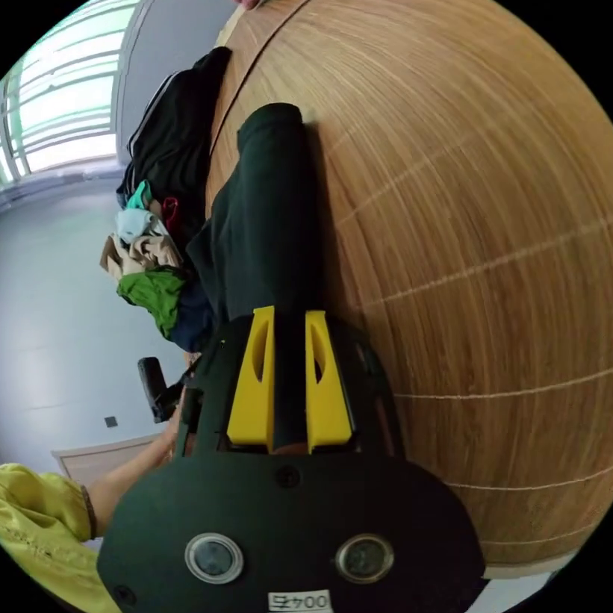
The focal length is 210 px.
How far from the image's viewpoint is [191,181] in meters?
0.479

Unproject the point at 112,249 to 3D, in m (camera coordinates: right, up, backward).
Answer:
(-0.823, 0.263, -0.632)

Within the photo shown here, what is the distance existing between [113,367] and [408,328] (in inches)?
85.02

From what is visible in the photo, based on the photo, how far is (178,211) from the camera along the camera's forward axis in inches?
20.16

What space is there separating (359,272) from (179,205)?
2.028ft

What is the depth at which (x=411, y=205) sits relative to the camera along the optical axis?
10.9 cm

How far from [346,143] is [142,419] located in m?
2.191

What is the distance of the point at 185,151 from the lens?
0.426 meters

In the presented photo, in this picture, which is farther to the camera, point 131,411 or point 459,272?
point 131,411

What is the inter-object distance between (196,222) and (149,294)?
0.307 m

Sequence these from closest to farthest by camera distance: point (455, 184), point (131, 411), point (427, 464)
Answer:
1. point (455, 184)
2. point (427, 464)
3. point (131, 411)

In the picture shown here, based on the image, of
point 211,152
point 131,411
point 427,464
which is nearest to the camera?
point 427,464

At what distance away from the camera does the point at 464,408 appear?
0.093m

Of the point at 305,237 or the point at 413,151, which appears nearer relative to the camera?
the point at 413,151

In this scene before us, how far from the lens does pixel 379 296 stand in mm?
137

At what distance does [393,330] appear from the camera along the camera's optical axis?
131mm

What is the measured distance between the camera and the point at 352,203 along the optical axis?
0.469 ft

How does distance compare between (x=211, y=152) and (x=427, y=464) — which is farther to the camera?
(x=211, y=152)

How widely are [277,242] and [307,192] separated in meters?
0.049

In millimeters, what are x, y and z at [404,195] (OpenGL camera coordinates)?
(61, 69, -111)

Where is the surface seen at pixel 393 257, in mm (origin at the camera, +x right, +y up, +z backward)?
(55, 31, -125)

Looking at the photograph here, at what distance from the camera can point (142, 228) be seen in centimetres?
47.7

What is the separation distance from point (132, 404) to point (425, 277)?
2177mm
